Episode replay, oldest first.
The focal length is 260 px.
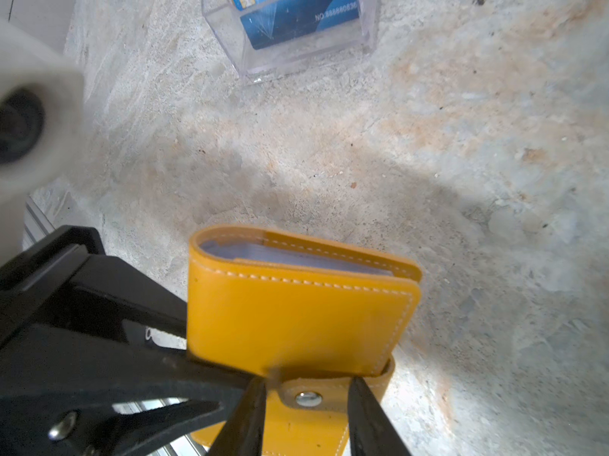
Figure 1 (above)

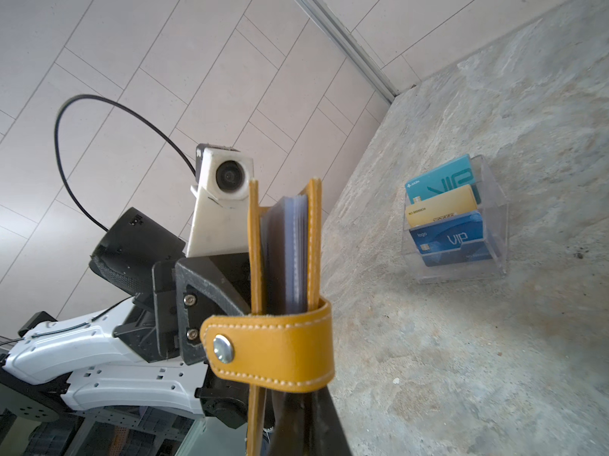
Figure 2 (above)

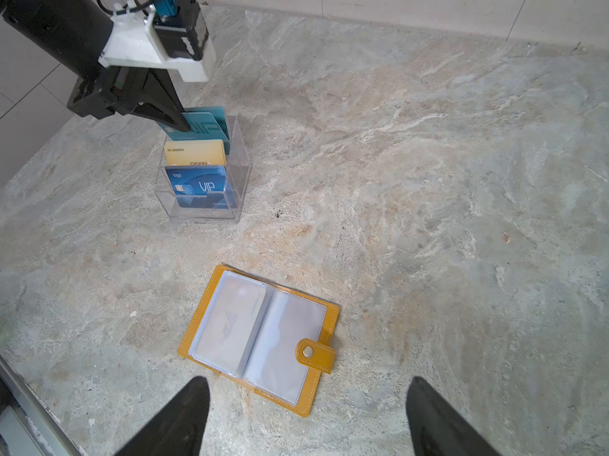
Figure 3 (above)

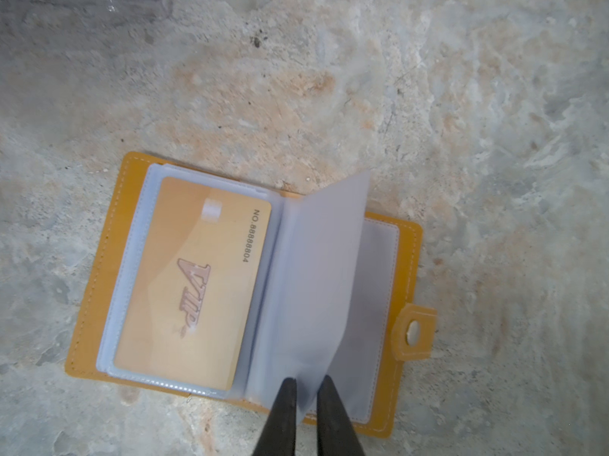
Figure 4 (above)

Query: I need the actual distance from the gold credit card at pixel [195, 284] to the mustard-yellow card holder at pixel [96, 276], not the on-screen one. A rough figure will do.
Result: 5 centimetres.
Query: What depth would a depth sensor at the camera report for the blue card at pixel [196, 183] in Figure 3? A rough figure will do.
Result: 34 centimetres.
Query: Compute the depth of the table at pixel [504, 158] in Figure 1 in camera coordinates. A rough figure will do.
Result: 13 centimetres.
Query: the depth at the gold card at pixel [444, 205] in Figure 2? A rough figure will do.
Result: 32 centimetres.
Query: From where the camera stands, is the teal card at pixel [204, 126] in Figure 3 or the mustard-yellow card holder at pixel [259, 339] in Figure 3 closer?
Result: The mustard-yellow card holder.
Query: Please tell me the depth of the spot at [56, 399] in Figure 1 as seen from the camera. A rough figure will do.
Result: 7 centimetres.
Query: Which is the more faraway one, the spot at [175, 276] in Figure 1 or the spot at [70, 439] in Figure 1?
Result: The spot at [175, 276] in Figure 1.
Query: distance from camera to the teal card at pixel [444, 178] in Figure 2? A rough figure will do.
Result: 34 centimetres.
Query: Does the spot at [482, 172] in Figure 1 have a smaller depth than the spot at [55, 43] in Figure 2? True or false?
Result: True.
